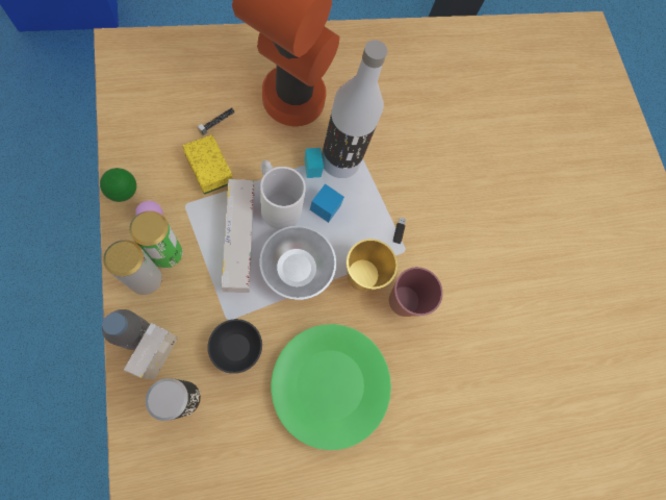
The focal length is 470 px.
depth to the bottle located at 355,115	27.3 inches
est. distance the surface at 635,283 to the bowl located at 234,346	29.8 inches
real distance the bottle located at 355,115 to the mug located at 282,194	8.8 inches
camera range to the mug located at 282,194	33.5 inches
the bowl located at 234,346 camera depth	30.0 inches
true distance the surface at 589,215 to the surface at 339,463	26.3 inches
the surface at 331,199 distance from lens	32.3 inches
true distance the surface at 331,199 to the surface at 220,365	13.0 inches
